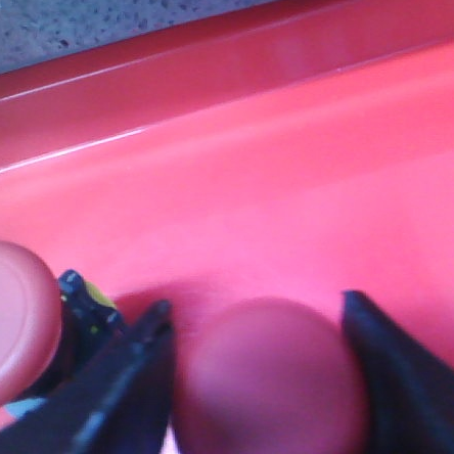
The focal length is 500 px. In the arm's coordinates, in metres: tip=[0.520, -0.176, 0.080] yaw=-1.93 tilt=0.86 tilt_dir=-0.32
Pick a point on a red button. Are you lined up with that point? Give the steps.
Red button: pixel (271, 382)
Where the gripper would land if lowered straight down: (265, 335)
Gap right in the image ≈ 0.002 m
Gap up in the image ≈ -0.013 m
Image right, in the arm's axes = (cos(yaw), sin(yaw)) = (cos(-1.93), sin(-1.93)) = (-0.352, -0.936)
Image up, in the arm's axes = (-sin(yaw), cos(yaw)) = (0.936, -0.352)
Move = gap right × image right + gap up × image up = 0.002 × (-0.352, -0.936) + (-0.013) × (0.936, -0.352) = (-0.013, 0.003) m
Target = tip + move = (0.520, -0.176) + (-0.013, 0.003) = (0.507, -0.173) m
Length of the move = √((-0.013)² + 0.003²) = 0.013 m
Lined up (within 0.02 m)? 0.013 < 0.02, so yes
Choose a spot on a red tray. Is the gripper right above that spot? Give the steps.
Red tray: pixel (337, 168)
Where the gripper would land if lowered straight down: (265, 335)
Gap right in the image ≈ 0.029 m
Gap up in the image ≈ 0.081 m
Image right, in the arm's axes = (cos(yaw), sin(yaw)) = (cos(-1.93), sin(-1.93)) = (-0.352, -0.936)
Image up, in the arm's axes = (-sin(yaw), cos(yaw)) = (0.936, -0.352)
Move = gap right × image right + gap up × image up = 0.029 × (-0.352, -0.936) + 0.081 × (0.936, -0.352) = (0.066, -0.056) m
Target = tip + move = (0.520, -0.176) + (0.066, -0.056) = (0.586, -0.232) m
Length of the move = √(0.066² + (-0.056)²) = 0.087 m
Lined up (within 0.02 m)? 0.087 ≥ 0.02, so no
